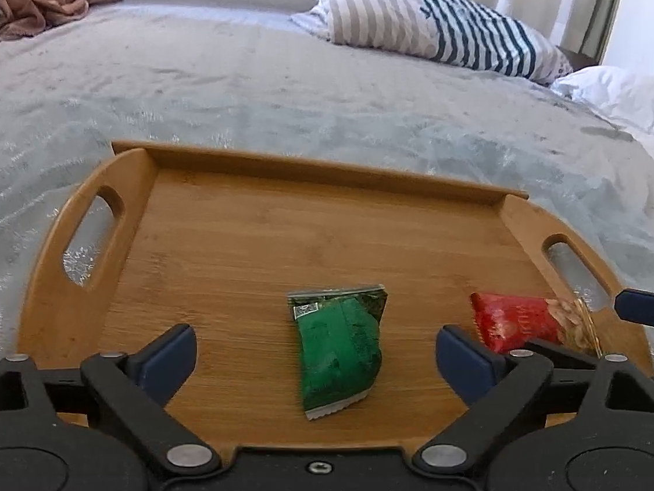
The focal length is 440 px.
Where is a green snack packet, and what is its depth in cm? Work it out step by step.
Location: (336, 353)
Endpoints: (298, 357), (379, 346)
Apparent size = √((379 − 298)² + (357 − 346)²) = 82 px
Physical size ≈ 3.8 cm
Distance = focal length × physical size / apparent size = 440 × 3.8 / 82 = 20.4 cm
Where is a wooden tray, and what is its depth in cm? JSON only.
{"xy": [263, 241], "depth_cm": 27.8}
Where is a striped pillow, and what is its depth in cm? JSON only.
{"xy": [432, 17], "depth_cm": 114.0}
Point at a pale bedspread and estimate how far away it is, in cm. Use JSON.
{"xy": [263, 90], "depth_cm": 56.9}
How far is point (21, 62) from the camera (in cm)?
55.6
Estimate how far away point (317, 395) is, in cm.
17.9
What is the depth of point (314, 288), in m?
0.25
